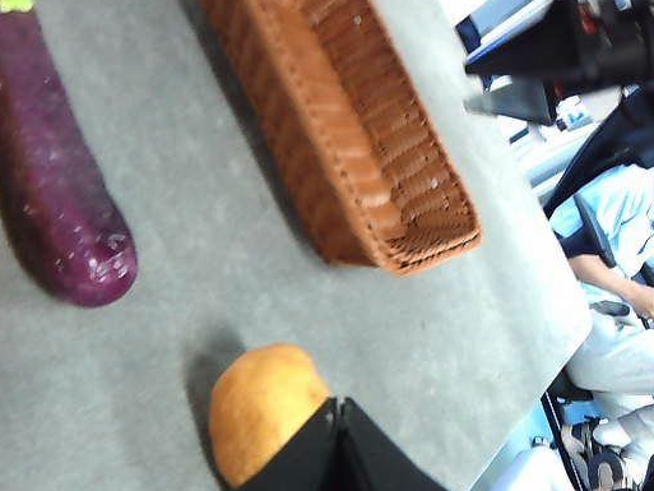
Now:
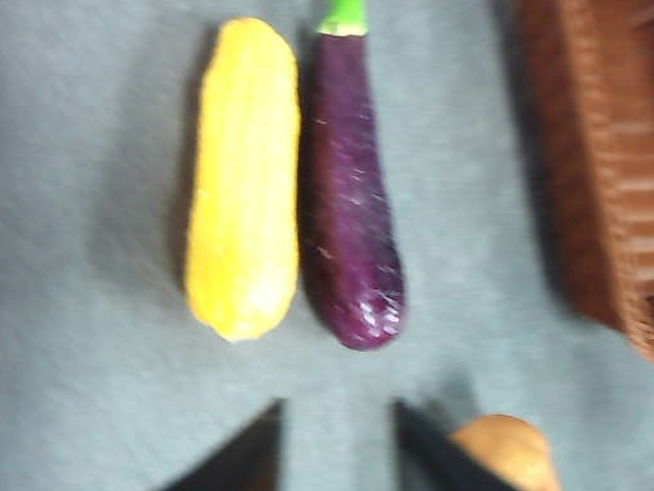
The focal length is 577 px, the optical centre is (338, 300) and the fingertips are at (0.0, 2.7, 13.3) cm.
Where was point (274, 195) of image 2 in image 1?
out of view
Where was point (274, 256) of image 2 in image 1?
out of view
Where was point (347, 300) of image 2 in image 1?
[63, 250]
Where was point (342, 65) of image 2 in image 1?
[13, 37]
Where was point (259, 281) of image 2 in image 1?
out of view
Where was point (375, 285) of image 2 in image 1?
[93, 230]
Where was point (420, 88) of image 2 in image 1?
[118, 74]
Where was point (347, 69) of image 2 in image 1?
[19, 40]
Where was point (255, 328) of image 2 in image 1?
out of view
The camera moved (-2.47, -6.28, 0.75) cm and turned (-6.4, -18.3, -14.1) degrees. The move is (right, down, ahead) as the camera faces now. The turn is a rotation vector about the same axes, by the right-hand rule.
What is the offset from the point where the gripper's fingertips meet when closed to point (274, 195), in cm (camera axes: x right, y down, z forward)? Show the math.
Same point in image 1: out of view, so can't triangulate
Depth by eye ≈ 21.7 cm
Right of the camera = (x - centre x) * depth / focal length = (274 - 338) * 21.7 / 577 = -2.4 cm
Down from the camera = (y - centre y) * depth / focal length = (195 - 300) * 21.7 / 577 = -3.9 cm
From the fingertips = (right, down, depth) - fingertips = (-2.4, -3.9, 21.7) - (0.0, 2.7, 13.3) = (-2.4, -6.6, 8.4) cm
Between the fingers? no
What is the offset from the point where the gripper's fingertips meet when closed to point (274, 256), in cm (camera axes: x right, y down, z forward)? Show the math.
Same point in image 1: out of view, so can't triangulate
Depth by eye ≈ 21.0 cm
Right of the camera = (x - centre x) * depth / focal length = (274 - 338) * 21.0 / 577 = -2.3 cm
Down from the camera = (y - centre y) * depth / focal length = (256 - 300) * 21.0 / 577 = -1.6 cm
From the fingertips = (right, down, depth) - fingertips = (-2.3, -1.6, 21.0) - (0.0, 2.7, 13.3) = (-2.3, -4.3, 7.7) cm
Between the fingers? no
